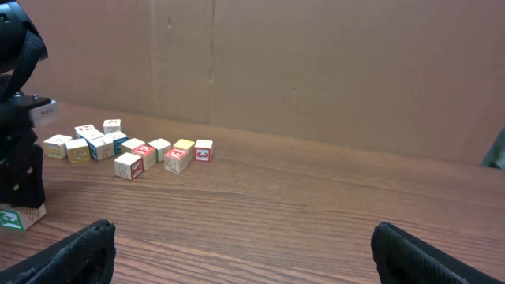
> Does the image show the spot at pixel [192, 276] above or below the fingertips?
Below.
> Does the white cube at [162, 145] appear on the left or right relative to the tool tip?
Left.
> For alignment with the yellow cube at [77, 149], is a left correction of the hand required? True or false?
True.
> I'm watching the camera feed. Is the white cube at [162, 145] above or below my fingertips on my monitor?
Above.
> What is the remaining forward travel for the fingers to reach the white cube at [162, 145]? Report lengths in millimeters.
340 mm.
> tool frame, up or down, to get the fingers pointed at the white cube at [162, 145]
Down.
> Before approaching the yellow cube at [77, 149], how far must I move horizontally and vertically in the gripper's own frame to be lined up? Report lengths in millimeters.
292 mm to the left, then 119 mm down.
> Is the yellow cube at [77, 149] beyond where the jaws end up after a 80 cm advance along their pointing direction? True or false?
False.
